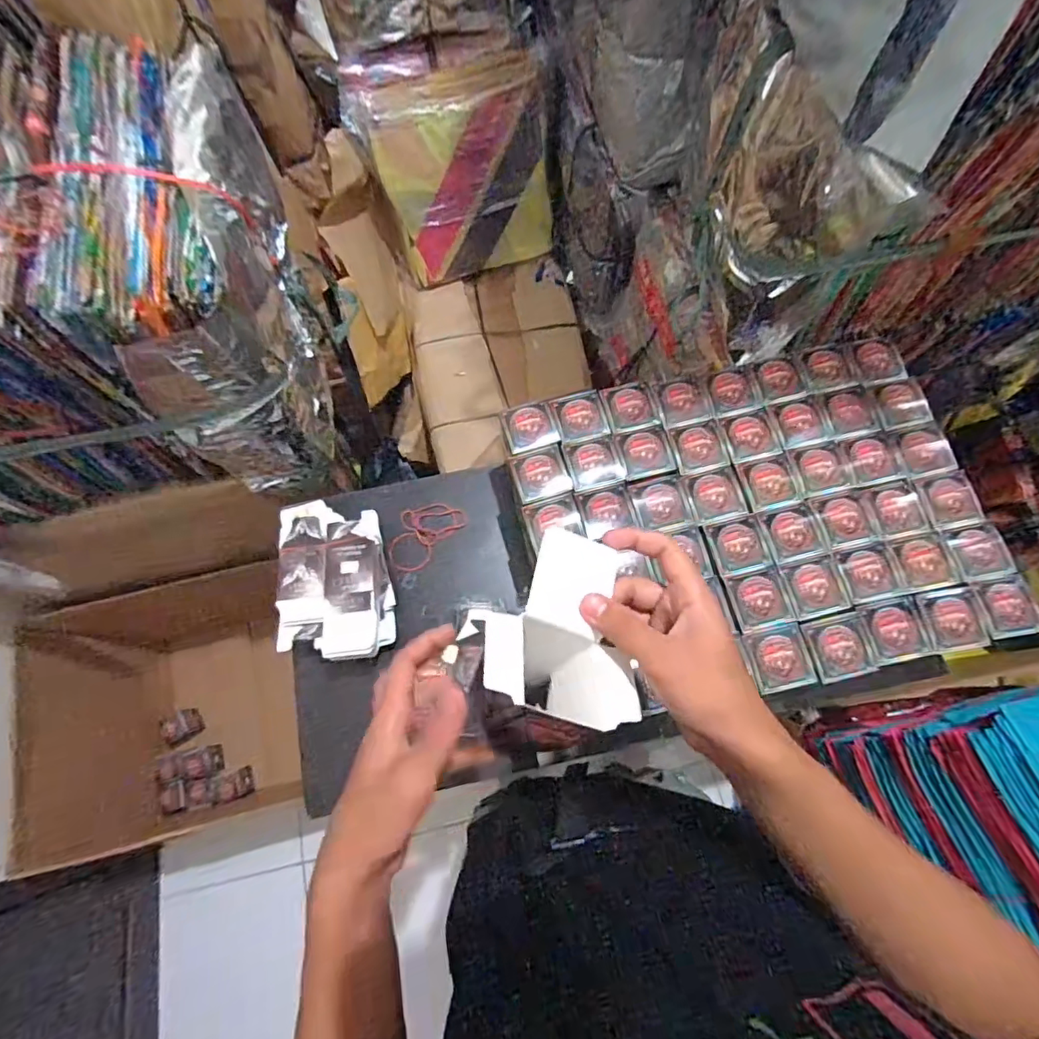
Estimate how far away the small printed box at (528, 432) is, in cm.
60.9
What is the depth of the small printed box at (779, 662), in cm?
52.3
